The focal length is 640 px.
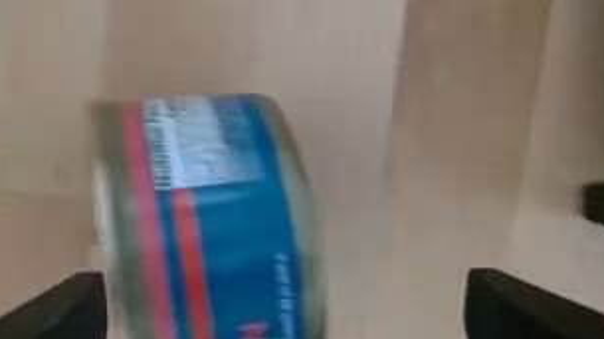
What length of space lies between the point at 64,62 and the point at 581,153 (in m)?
0.171

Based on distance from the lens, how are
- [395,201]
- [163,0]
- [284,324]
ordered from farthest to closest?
[395,201] > [163,0] > [284,324]

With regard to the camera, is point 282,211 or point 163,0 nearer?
point 282,211

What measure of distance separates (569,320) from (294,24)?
0.138m

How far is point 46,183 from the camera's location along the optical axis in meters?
0.197

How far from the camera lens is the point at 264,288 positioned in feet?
0.423

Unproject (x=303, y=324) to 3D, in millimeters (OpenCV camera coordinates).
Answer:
(0, 32, 133)

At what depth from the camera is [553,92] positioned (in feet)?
0.733

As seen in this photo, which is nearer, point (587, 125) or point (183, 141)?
point (183, 141)

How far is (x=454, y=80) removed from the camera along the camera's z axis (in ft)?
0.711

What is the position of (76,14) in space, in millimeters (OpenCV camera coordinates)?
(-70, -48, 192)

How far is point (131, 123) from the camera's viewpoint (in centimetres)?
13.7

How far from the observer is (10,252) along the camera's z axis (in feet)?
0.647

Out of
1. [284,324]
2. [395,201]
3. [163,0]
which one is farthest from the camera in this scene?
[395,201]

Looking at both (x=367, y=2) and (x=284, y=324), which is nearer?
(x=284, y=324)

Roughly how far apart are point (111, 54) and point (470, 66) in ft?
0.374

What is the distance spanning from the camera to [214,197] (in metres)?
0.130

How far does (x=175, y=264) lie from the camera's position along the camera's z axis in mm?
124

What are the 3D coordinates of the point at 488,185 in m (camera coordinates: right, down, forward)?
(0.060, 0.006, 0.223)

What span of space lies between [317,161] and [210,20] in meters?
0.056

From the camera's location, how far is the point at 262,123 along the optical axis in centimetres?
14.5

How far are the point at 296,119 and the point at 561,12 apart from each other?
92mm
